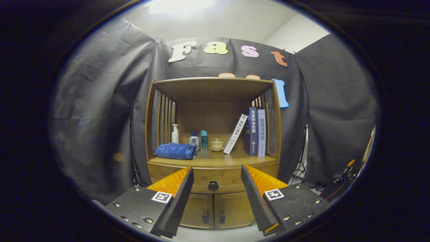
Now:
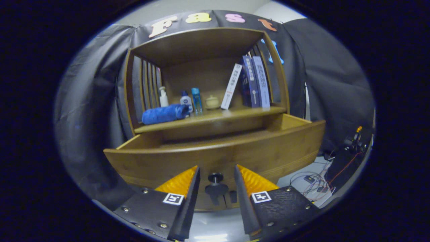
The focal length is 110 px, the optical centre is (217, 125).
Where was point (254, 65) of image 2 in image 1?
[257, 118]
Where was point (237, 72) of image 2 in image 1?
[242, 122]
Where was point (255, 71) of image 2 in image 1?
[257, 124]
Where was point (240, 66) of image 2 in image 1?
[246, 117]
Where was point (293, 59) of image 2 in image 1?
[298, 100]
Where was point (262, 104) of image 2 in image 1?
[258, 154]
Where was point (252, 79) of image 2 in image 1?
[253, 131]
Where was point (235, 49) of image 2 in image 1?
[244, 95]
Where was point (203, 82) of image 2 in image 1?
[212, 123]
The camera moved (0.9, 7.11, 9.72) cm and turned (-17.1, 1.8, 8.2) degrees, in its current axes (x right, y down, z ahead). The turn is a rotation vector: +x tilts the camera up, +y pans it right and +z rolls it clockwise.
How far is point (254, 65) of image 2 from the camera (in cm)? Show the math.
Same point in image 1: (257, 118)
Lens distortion: too large to triangulate
Estimated depth: about 36.3 cm
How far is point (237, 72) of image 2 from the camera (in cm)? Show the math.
Same point in image 1: (242, 122)
Lens distortion: too large to triangulate
Estimated depth: about 43.3 cm
